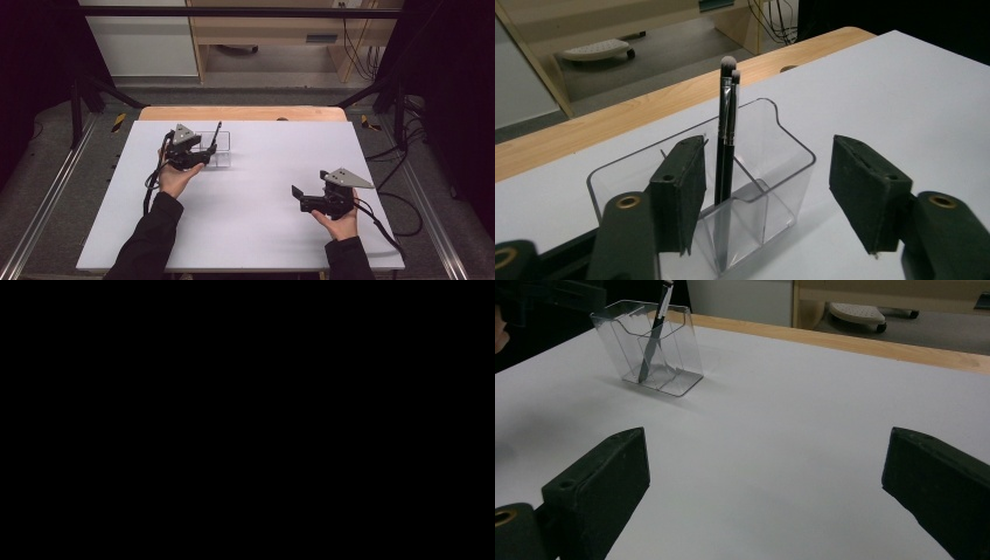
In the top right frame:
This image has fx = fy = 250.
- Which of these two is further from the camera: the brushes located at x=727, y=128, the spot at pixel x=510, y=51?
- the spot at pixel x=510, y=51
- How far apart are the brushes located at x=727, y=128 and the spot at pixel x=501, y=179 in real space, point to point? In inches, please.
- 11.6 inches
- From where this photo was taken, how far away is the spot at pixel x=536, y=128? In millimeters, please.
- 1198 millimeters
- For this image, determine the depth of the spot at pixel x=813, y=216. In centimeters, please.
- 23.0 centimeters
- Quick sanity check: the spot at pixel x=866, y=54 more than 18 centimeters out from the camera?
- yes
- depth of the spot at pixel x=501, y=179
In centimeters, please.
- 28.7 centimeters
